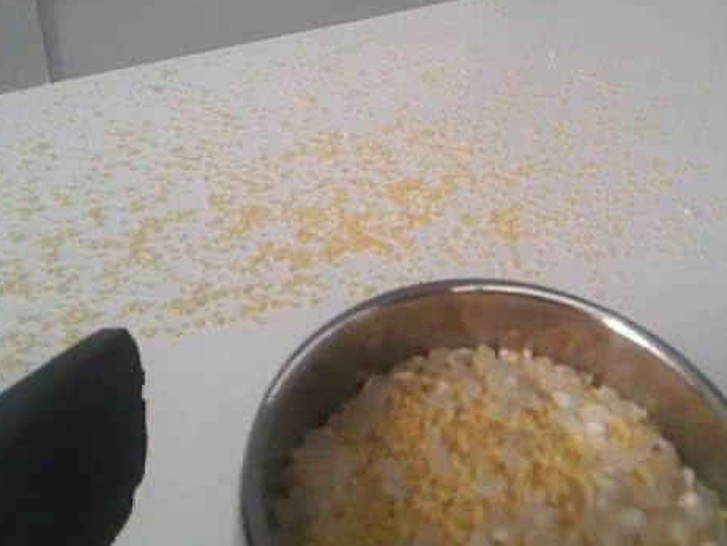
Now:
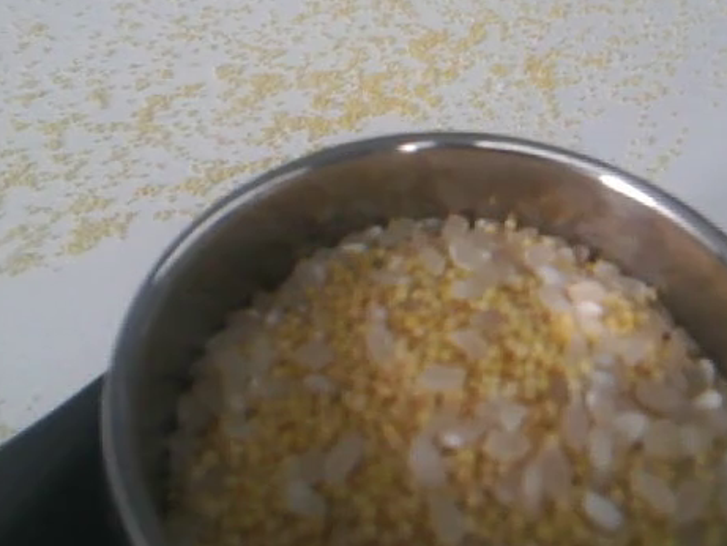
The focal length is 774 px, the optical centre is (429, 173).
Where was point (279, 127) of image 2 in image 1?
[263, 256]
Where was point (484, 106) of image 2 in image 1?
[453, 251]
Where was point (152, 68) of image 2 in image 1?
[147, 193]
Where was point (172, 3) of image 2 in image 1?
[170, 134]
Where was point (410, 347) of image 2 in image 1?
moved
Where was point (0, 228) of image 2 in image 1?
out of view
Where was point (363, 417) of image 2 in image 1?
moved
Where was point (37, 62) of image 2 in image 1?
[38, 178]
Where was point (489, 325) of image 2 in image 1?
moved
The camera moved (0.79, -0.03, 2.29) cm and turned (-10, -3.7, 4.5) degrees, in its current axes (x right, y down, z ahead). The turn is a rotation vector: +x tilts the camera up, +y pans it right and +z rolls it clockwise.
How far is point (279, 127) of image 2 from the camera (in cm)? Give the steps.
Match in image 1: (263, 256)
Lens distortion: small
Without the rotation = (263, 256) rotated by (10, 3.7, -4.5) degrees = (317, 131)
Shift in x = 317 - 279 = 38 px
Pixels from centre = 317 - 429 = -112 px
Depth = (focal length * move right - pixels from centre * move ahead) / shift = (774 * 0.79 - (-112) * 2.29) / 38 = (611.46 - (-256.48)) / 38 = 867.94 / 38 = 22.8 cm
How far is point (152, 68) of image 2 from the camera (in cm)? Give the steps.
Match in image 1: (147, 193)
Lens distortion: small
Without the rotation = (147, 193) rotated by (10, 3.7, -4.5) degrees = (197, 78)
Shift in x = 197 - 152 = 45 px
Pixels from centre = 197 - 429 = -232 px
Depth = (focal length * move right - pixels from centre * move ahead) / shift = (774 * 0.79 - (-232) * 2.29) / 45 = (611.46 - (-531.28)) / 45 = 1142.74 / 45 = 25.4 cm
